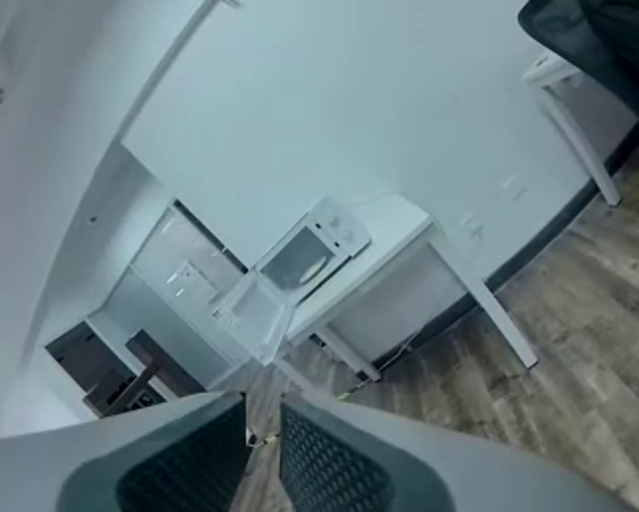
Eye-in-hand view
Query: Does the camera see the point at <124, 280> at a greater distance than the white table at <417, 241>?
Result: yep
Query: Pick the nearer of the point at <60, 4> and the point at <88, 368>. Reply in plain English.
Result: The point at <60, 4> is the nearer one.
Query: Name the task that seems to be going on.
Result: Using or closing the open microwave
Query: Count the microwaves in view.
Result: One
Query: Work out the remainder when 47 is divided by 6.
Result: The remainder is 5.
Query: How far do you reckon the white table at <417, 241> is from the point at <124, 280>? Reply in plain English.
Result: About 4.90 m.
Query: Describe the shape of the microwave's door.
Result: Rectangular
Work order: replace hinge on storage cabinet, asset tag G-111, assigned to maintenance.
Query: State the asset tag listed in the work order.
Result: The asset tag listed is G-111.
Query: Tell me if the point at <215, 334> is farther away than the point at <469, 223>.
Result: yep
